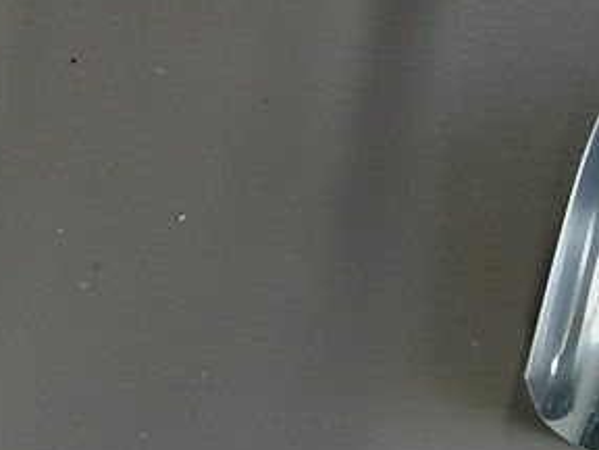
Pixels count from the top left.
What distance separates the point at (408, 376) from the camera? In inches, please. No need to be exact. 13 inches.
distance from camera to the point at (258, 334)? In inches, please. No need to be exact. 13 inches.
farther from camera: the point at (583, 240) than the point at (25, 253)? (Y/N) N.
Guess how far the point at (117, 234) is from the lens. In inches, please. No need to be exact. 13 inches.
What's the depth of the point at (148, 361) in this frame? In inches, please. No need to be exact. 13 inches.
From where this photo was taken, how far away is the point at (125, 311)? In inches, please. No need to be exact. 13 inches.
